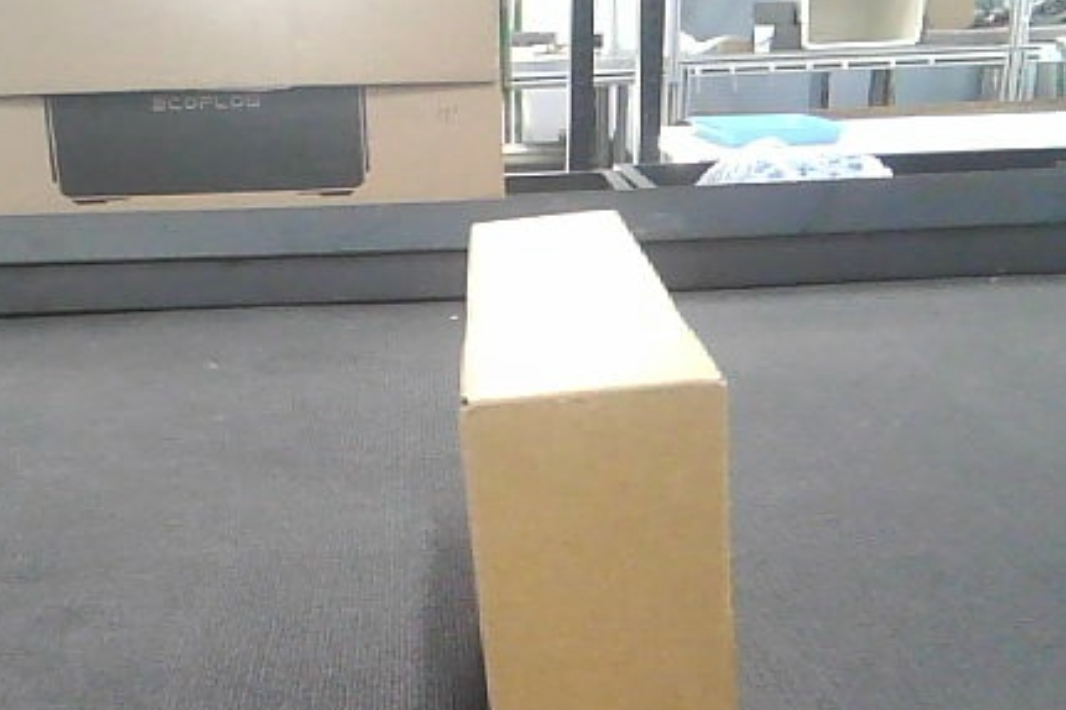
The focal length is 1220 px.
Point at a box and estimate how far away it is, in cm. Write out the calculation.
Position in the image: (592, 389)
Endpoints: (478, 597), (731, 588)
Apparent size = √((731 − 478)² + (597 − 588)²) = 253 px
Physical size ≈ 5.2 cm
Depth = focal length × physical size / apparent size = 1220 × 5.2 / 253 = 25.1 cm
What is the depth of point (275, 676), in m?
0.436
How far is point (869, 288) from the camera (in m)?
0.939
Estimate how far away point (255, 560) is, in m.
0.530
